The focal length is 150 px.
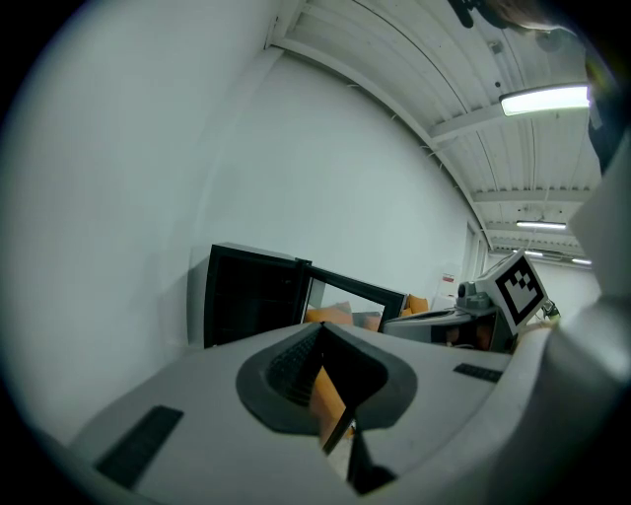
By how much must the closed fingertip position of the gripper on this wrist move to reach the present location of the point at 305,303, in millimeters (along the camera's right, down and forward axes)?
(-59, 156, 462)

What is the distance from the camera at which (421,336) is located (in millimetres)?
133

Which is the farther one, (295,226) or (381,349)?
(295,226)

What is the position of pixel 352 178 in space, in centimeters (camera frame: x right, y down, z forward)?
(26.9, -57.0, 107.6)

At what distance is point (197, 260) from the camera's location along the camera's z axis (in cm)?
71.5

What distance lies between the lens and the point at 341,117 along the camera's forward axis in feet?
3.226

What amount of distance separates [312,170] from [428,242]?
1.646 metres

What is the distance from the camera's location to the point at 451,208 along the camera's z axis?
1.895 meters

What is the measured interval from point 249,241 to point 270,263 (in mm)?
366

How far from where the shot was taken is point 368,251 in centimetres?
120.4

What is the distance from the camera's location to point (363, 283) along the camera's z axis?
39.7 centimetres

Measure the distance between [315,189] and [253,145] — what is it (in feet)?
1.624

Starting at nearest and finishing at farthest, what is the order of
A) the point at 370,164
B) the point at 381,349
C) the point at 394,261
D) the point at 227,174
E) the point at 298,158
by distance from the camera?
the point at 381,349 → the point at 227,174 → the point at 298,158 → the point at 370,164 → the point at 394,261

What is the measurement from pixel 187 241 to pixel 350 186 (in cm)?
112.6

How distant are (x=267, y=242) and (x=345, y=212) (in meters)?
0.598

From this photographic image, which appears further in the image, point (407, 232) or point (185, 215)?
point (407, 232)

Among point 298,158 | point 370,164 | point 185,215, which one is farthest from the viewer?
point 370,164

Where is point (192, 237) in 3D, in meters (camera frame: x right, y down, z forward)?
(-0.673, -0.073, 0.658)

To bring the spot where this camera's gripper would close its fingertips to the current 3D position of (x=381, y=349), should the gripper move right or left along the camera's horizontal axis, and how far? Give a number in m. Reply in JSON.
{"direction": "right", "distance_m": 0.023}

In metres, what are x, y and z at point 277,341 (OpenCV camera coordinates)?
(-0.023, 0.052, 0.075)

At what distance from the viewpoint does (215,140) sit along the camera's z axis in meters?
0.636

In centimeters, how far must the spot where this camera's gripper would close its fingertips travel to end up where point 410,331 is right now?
11.3

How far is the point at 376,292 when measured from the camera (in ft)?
1.193

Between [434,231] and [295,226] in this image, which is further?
[434,231]

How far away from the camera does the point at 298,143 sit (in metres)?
0.879

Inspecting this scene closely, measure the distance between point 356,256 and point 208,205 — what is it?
3.508ft

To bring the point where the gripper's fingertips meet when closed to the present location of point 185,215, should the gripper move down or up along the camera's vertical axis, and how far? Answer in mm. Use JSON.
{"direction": "up", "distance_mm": 240}
